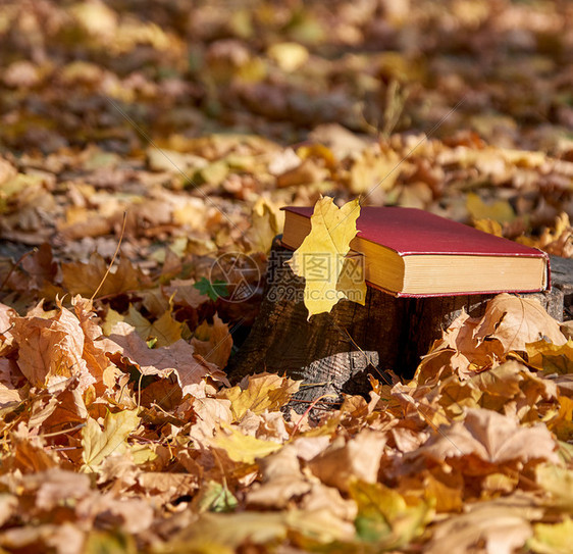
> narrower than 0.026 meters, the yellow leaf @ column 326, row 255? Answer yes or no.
no
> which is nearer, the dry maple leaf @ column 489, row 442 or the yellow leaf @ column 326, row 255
the dry maple leaf
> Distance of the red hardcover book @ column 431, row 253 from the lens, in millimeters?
about 693 millimeters
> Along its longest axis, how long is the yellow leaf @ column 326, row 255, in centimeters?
about 9.2 centimeters
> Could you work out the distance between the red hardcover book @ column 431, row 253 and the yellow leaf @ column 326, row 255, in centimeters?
about 8.0 centimeters
